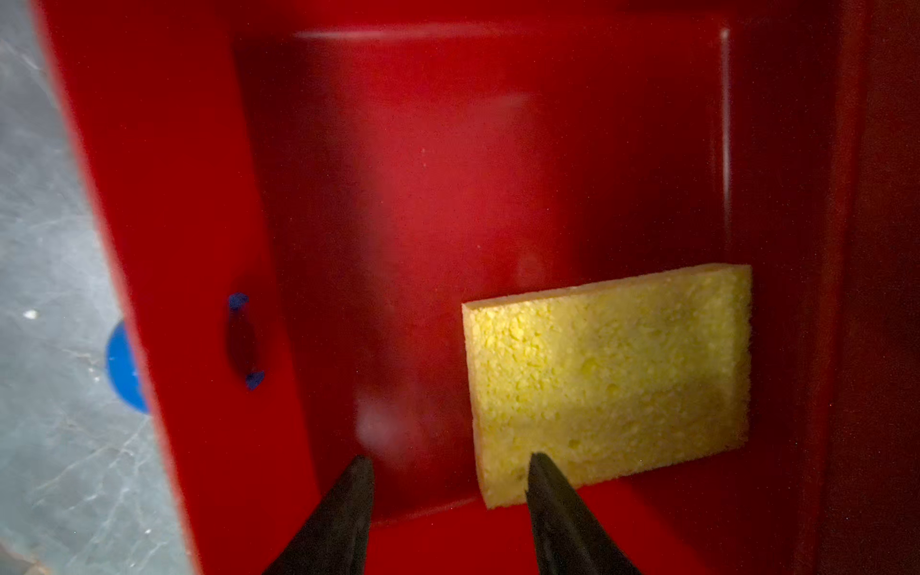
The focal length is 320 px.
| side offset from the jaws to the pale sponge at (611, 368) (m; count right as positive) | 0.06 |
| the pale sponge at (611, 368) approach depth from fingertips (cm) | 4 |
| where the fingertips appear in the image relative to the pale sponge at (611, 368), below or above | below |
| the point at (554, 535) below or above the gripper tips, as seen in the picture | below |
